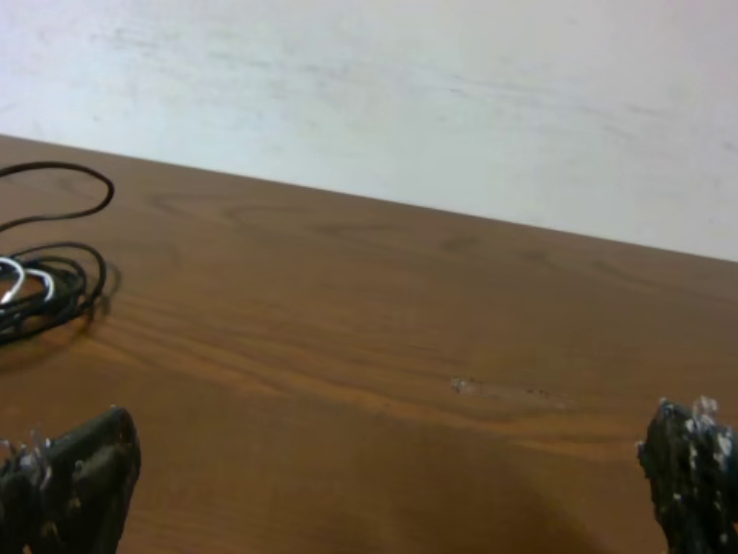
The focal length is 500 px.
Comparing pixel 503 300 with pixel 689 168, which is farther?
pixel 689 168

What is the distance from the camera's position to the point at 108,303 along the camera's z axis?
15.46 inches

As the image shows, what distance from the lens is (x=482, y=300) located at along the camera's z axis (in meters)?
0.445

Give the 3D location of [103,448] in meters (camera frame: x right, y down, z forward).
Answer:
(-0.045, 0.029, 0.087)

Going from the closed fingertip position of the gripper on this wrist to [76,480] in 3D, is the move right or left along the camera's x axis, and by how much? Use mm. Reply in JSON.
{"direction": "left", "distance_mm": 49}

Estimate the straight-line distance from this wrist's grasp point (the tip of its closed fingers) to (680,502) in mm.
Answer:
50

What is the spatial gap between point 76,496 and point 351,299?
0.351 metres

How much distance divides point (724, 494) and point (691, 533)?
14 mm

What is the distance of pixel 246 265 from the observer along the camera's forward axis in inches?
18.10

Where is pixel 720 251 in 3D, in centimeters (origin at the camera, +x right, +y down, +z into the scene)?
(41.9, -3.0, 57.7)

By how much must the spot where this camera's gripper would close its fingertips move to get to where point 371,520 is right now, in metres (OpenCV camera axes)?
(-0.001, 0.092, 0.164)

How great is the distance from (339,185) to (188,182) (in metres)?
0.180

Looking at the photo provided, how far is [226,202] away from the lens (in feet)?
1.861

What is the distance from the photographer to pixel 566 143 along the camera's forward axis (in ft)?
1.796

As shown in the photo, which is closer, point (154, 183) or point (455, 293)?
point (455, 293)

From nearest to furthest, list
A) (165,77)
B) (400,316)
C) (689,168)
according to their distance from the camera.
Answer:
1. (400,316)
2. (689,168)
3. (165,77)

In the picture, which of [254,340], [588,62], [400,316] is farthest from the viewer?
[588,62]

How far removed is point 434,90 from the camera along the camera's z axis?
1.788 ft

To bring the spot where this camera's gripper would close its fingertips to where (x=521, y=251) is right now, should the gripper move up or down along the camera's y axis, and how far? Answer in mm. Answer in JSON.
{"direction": "up", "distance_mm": 62}

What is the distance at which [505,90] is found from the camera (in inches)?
20.92

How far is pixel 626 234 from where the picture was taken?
23.16 inches

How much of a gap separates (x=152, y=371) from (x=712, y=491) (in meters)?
0.330

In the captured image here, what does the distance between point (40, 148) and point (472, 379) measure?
627 mm

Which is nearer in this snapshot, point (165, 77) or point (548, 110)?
point (548, 110)

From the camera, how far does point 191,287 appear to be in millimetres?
423

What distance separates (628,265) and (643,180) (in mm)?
103

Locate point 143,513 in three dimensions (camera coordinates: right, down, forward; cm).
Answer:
(-11.3, 11.9, 25.3)
